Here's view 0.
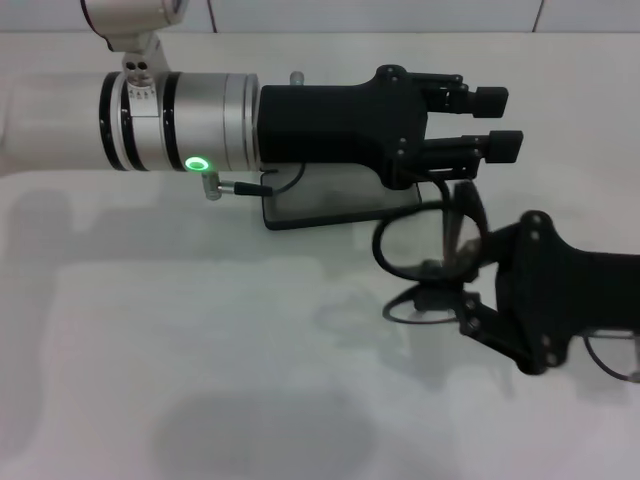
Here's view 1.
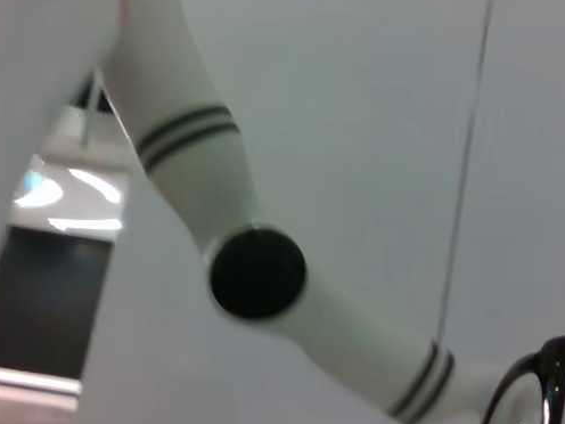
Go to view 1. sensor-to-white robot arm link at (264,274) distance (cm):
43.9
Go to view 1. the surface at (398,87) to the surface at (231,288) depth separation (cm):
32.6
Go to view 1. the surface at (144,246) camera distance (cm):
72.8
